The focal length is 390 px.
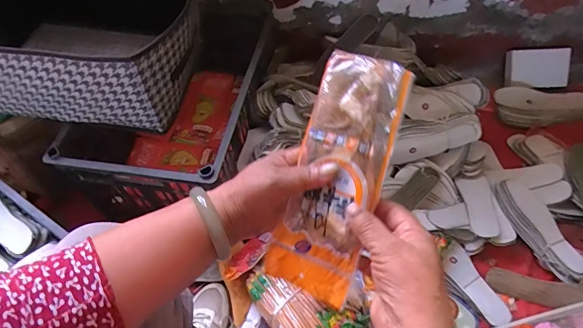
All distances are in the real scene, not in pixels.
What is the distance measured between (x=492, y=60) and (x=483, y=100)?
0.319 meters

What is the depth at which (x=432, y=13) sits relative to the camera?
0.993m

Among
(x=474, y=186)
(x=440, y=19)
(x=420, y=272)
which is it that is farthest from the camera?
(x=440, y=19)

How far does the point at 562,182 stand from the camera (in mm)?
881

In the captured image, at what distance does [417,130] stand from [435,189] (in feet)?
0.444

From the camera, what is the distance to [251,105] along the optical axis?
2.773 ft

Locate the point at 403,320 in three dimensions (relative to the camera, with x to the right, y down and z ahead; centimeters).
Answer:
(7.7, 10.6, 26.8)

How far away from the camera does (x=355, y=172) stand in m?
0.344

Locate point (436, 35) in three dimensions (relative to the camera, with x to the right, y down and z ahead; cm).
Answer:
(38.7, -34.4, 105.2)

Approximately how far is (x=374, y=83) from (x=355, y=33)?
0.714m

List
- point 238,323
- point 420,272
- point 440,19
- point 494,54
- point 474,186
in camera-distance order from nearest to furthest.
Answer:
point 420,272, point 238,323, point 474,186, point 440,19, point 494,54

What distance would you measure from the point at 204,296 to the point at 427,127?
23.47 inches

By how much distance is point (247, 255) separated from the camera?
0.780 m

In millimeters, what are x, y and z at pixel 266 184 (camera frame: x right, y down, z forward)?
(-22, 18, 349)

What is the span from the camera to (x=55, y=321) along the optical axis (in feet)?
0.985

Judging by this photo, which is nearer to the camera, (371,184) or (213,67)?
(371,184)

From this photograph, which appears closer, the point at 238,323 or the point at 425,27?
the point at 238,323

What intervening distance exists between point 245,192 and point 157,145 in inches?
26.73

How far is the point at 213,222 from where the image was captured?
0.366 meters

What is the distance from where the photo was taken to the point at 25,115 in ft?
2.584

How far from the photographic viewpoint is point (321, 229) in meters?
0.358

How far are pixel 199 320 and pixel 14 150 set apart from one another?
546 millimetres
